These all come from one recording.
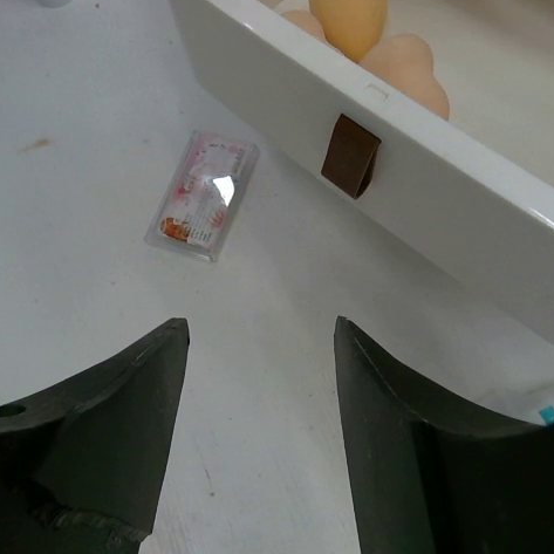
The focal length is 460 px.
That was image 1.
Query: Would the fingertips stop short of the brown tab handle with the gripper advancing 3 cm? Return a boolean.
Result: True
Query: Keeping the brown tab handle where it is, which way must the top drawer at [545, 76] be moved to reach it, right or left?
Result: Left
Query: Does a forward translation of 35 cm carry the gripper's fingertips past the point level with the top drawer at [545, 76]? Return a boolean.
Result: True
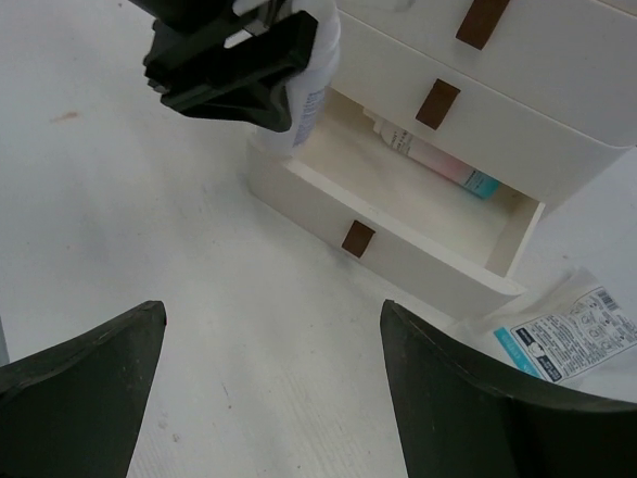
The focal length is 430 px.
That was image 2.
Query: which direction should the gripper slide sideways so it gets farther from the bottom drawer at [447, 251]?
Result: Left
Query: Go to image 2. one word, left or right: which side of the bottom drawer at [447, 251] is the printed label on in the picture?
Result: Right
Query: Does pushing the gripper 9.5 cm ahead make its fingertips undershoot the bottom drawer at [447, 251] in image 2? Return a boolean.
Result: True
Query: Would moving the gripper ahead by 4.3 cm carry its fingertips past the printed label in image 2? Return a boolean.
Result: False
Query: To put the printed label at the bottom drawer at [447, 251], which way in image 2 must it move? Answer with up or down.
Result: Up
